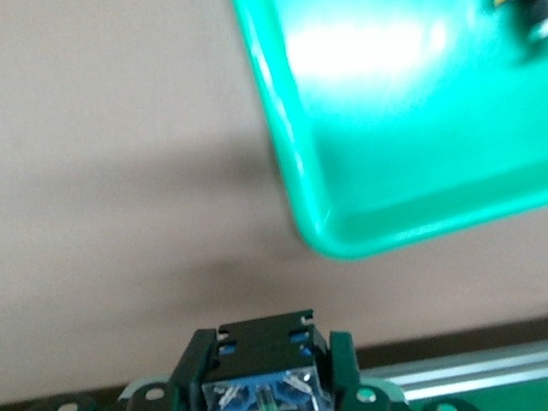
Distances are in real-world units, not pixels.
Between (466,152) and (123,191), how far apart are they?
20.9 centimetres

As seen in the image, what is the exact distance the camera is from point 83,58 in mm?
272

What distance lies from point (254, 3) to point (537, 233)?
21.9 cm

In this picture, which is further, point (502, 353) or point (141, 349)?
point (141, 349)

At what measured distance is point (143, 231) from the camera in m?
0.293

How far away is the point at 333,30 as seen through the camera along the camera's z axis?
26.2 cm

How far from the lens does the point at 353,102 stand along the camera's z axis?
0.886 ft

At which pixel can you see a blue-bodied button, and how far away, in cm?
(263, 398), 13.0 cm

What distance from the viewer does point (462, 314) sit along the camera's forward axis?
294 millimetres

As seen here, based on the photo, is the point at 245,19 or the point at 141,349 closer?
the point at 245,19

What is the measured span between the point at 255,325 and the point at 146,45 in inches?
7.26

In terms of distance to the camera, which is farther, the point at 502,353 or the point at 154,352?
the point at 154,352

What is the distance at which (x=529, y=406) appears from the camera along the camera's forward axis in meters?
0.231

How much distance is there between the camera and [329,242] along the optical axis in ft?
0.861

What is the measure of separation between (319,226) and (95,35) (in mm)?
168

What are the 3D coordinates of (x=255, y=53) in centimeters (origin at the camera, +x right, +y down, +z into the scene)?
(-1.0, -8.0, 24.4)

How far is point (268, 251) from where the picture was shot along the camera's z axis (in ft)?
0.956

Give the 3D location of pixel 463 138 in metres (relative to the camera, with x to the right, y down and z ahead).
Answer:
(0.114, -0.040, 0.271)
